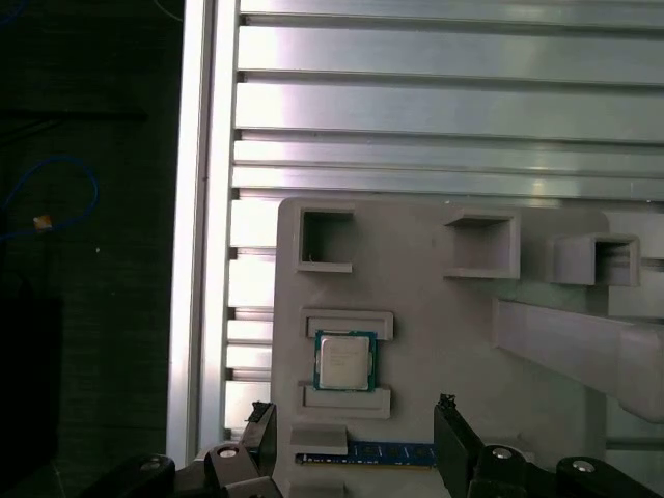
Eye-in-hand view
range the worktop at (415,104) to the grey tray at (415,281) = 5 in
3D distance between pixel (129,365) and pixel (214,458) = 46 in
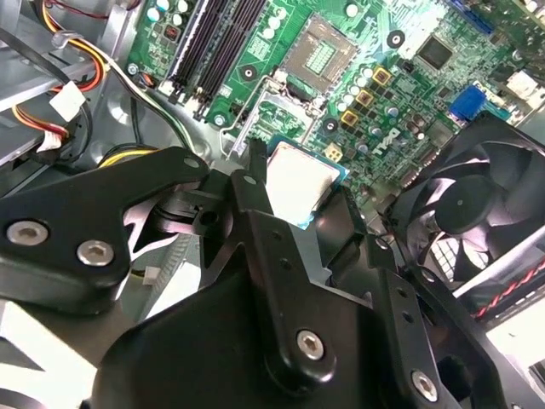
range the cpu at (300,181) to pixel (127,146) = 6 in
3D distance between pixel (382,335) and pixel (404,58) = 9 in
